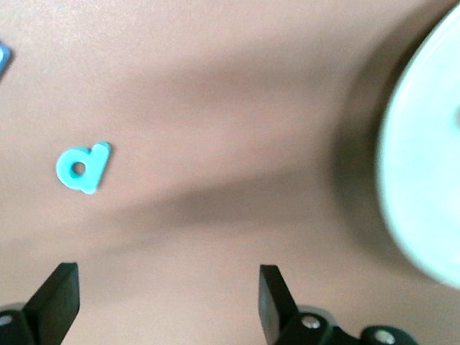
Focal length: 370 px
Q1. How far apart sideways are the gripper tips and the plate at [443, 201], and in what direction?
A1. Right 16.7 centimetres.

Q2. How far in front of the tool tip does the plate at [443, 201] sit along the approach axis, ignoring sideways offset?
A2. 6.4 centimetres.

